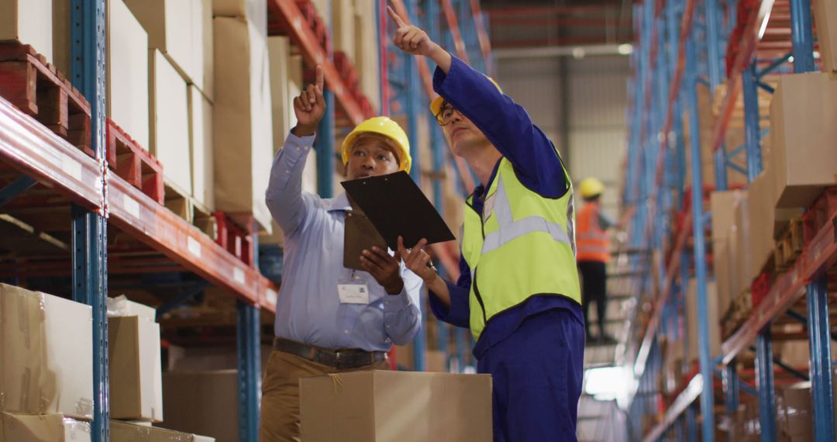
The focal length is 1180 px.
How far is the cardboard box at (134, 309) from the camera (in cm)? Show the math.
Edges: (106, 305), (156, 310)
Actual size: about 21.4 cm
Size in pixels = sqrt((156 - 106)^2 + (310 - 305)^2) = 50 px
Distance = focal length * actual size / size in pixels = 1180 * 21.4 / 50 = 505.0 cm
